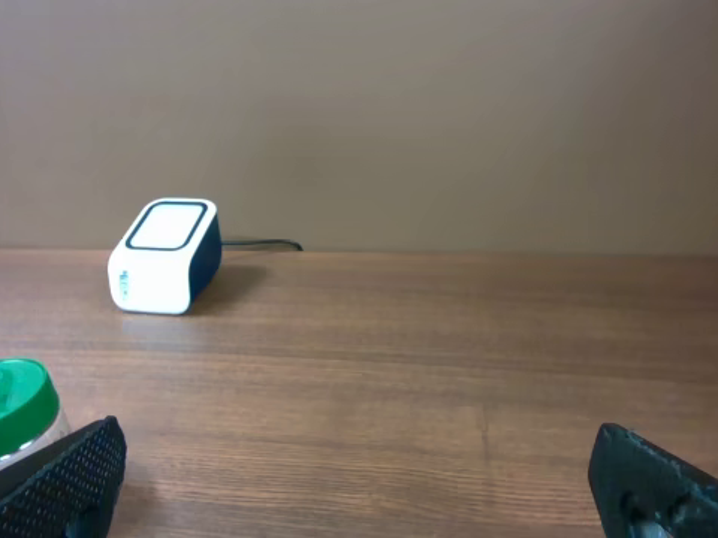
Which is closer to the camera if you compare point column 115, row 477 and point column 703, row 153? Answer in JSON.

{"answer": "point column 115, row 477"}

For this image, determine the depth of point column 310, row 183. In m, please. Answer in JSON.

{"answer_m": 0.599}

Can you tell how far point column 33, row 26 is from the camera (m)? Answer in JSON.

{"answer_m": 0.541}

